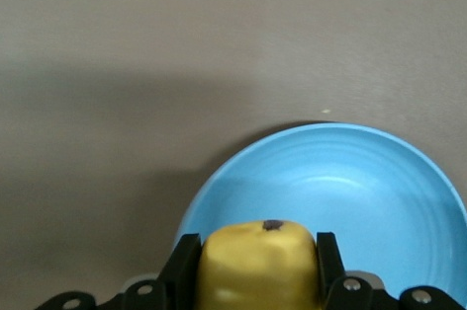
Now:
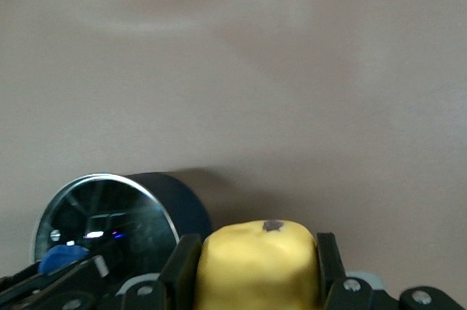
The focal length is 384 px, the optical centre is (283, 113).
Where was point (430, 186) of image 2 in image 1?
[23, 169]
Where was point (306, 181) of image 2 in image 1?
out of view
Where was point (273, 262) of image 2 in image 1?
moved
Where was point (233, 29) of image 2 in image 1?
out of view
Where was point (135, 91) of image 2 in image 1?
out of view
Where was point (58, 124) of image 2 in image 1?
out of view
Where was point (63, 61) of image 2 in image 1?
out of view
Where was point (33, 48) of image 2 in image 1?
out of view
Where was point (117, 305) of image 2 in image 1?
on the gripper
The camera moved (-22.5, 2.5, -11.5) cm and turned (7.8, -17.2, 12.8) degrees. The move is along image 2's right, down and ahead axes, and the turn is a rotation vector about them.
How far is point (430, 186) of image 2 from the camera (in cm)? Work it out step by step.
Same point in image 1: (23, 169)
Lens distortion: small
Without the rotation = (23, 169) rotated by (-7.8, 17.2, -12.8) degrees = (181, 252)
Shift in x = 181 - 430 = -249 px
Pixels from centre = 181 - 283 = -102 px
Depth = (focal length × move right - pixels from centre × move ahead) / shift = (384 × (-22.5) - (-102) × (-11.5)) / (-249) = (-8640 - 1173) / (-249) = -9813 / (-249) = 39.4 cm
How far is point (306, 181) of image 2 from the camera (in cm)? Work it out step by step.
Same point in image 1: out of view, so can't triangulate
Depth by eye ≈ 41.9 cm
